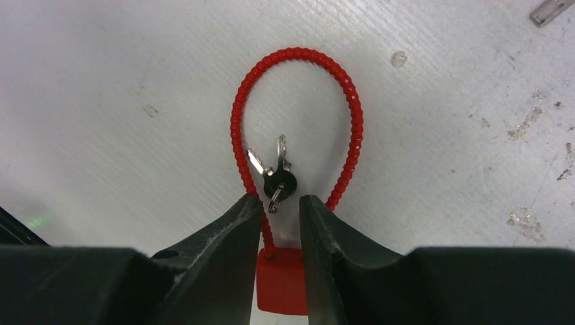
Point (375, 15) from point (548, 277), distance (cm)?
11.7 cm
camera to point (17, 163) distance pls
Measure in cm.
I'd say 18.7 cm.
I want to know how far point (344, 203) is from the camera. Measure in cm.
The depth is 15.3 cm.
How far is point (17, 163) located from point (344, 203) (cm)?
About 20.7 cm apart.
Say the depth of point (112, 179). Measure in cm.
Approximately 17.7 cm.
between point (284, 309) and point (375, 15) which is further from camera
It's point (284, 309).
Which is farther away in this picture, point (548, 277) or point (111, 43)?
I'd go with point (111, 43).
